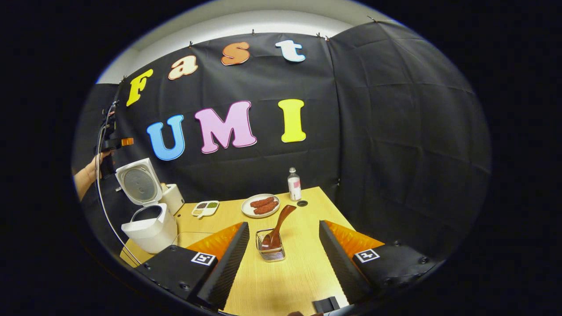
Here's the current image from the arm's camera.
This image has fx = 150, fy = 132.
Of the two, the point at (344, 76) and the chopstick holder seen at (269, 251), the one nearest the camera is the chopstick holder seen at (269, 251).
Between the point at (251, 245) and the point at (260, 202), the more distant from the lens is the point at (260, 202).
Of the point at (284, 173) and the point at (279, 201), the one sitting further away is the point at (284, 173).
